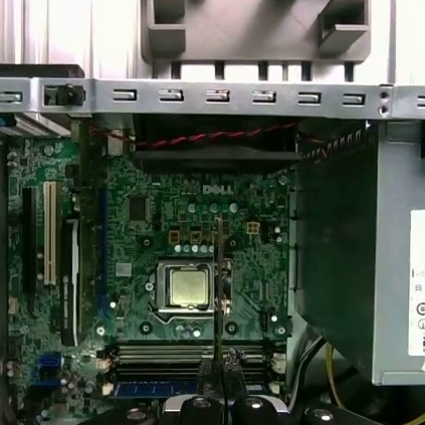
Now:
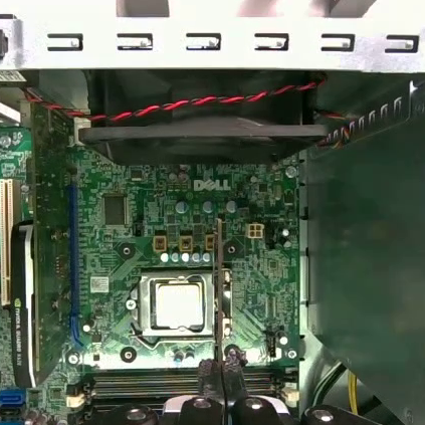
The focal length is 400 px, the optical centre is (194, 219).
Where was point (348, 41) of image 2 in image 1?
[316, 97]
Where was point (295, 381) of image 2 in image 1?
[284, 352]
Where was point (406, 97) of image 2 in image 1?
[363, 131]
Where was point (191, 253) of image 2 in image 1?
[199, 245]
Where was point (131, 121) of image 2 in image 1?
[166, 147]
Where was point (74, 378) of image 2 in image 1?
[102, 346]
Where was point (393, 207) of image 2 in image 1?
[354, 211]
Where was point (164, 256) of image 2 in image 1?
[177, 247]
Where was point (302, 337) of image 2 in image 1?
[290, 317]
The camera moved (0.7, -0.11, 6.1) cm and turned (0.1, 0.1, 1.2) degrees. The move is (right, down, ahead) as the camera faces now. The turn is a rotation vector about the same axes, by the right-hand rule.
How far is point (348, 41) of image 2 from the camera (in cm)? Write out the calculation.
In image 1: (316, 97)
Lens distortion: small
Corrected for the turn = (316, 97) rotated by (-0.1, -0.1, -1.2) degrees = (313, 95)
Parallax in y = 95 - 41 = 54 px
Pixels from centre = 95 - 219 = -124 px
Depth = (focal length * move down - pixels from centre * move ahead) / parallax = (400 * (-0.11) - (-124) * 6.1) / 54 = (-44 - (-756.4)) / 54 = 712.4 / 54 = 13.2 cm
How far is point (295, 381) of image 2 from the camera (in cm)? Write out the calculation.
In image 1: (284, 352)
Lens distortion: small
Corrected for the turn = (284, 352) rotated by (-0.1, -0.1, -1.2) degrees = (286, 351)
Parallax in y = 351 - 381 = -30 px
Pixels from centre = 351 - 219 = 132 px
Depth = (focal length * move down - pixels from centre * move ahead) / parallax = (400 * (-0.11) - 132 * 6.1) / (-30) = (-44 - 805.2) / (-30) = -849.2 / (-30) = 28.3 cm
